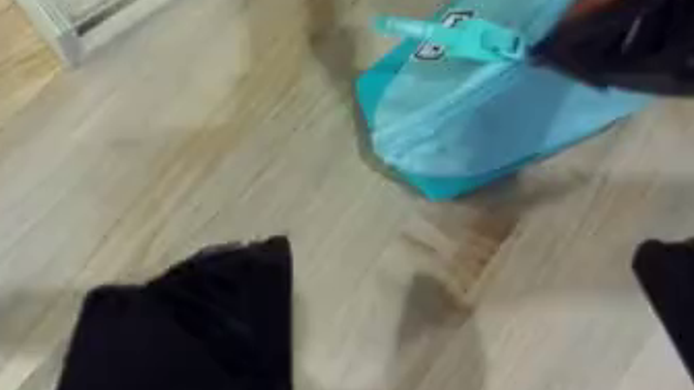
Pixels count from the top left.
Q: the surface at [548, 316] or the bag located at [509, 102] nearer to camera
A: the bag located at [509, 102]
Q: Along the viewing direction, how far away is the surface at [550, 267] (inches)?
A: roughly 15.8 in
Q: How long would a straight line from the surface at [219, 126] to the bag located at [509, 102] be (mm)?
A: roughly 142 mm
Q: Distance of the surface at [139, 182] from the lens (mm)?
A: roughly 364 mm
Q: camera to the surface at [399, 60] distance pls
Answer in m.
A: roughly 0.378 m
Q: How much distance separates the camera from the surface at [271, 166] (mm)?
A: roughly 380 mm
